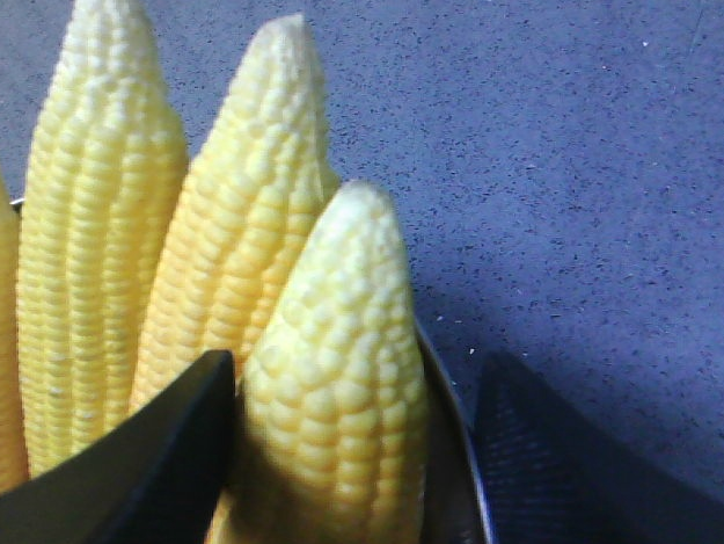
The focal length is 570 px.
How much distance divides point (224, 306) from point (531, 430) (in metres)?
0.069

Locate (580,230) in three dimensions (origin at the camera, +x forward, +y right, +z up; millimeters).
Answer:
(299, 113, 22)

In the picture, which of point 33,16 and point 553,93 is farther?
point 33,16

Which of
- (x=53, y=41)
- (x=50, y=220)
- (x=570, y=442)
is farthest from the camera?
(x=53, y=41)

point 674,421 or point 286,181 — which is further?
point 674,421

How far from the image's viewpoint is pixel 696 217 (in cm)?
29.0

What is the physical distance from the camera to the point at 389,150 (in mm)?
350

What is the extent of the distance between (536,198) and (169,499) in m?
0.274

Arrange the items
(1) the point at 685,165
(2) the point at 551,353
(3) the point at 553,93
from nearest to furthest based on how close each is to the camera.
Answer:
(2) the point at 551,353 → (1) the point at 685,165 → (3) the point at 553,93

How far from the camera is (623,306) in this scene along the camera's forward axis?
0.903 ft

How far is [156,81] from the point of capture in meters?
0.140

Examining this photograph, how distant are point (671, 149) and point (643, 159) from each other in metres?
0.016

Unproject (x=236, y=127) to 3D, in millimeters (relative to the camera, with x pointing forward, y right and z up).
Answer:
(122, -27, 31)

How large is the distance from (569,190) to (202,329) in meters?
0.241

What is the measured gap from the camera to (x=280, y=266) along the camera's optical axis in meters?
0.125

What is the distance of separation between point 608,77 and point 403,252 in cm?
29.9

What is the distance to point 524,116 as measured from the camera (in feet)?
1.120

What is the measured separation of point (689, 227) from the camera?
0.288m

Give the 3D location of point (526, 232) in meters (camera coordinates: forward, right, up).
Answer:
(0.303, 0.087, 0.021)

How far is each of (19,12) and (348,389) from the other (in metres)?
0.590

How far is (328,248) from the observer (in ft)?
0.336

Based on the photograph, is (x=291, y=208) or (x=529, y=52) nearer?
(x=291, y=208)

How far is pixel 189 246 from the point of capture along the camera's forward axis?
129mm
